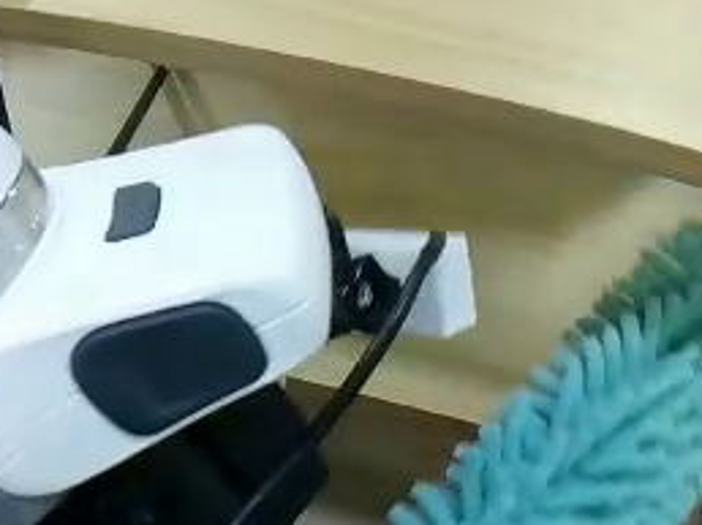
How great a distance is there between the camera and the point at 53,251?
17.4 centimetres

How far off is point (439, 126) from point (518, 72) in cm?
25.1

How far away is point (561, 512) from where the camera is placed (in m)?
0.352

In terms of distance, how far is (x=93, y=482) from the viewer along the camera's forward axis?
0.638 ft

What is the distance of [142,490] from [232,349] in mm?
57

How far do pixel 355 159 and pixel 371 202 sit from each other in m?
0.033

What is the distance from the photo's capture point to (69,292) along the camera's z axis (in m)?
0.161

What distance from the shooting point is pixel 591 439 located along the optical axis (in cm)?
36.7

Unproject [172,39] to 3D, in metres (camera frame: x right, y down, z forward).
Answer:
(-0.057, -0.074, 0.315)

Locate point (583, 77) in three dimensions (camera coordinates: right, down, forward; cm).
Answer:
(7.8, -6.1, 31.8)

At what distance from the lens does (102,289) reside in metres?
0.160

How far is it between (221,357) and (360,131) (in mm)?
410

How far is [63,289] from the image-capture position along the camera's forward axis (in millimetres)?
162

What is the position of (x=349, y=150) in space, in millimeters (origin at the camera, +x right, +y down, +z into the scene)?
(0, -62, 545)

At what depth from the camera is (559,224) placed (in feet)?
1.717

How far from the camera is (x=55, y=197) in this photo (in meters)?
0.192
